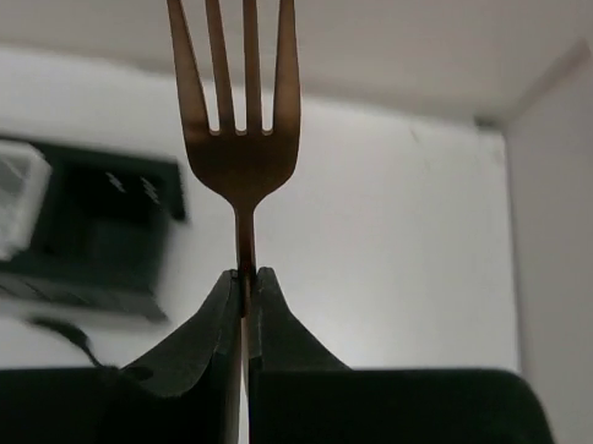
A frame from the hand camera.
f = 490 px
Which is the far one, the point at (69, 303) or the point at (177, 138)?
point at (177, 138)

depth from camera for the point at (444, 335)
Report lengths in centimetres.
48.8

How far does the camera sit from the point at (199, 275)? Report lengths in centimetres.
47.0

the depth at the point at (86, 98)? Report lengths in centimetres.
52.1

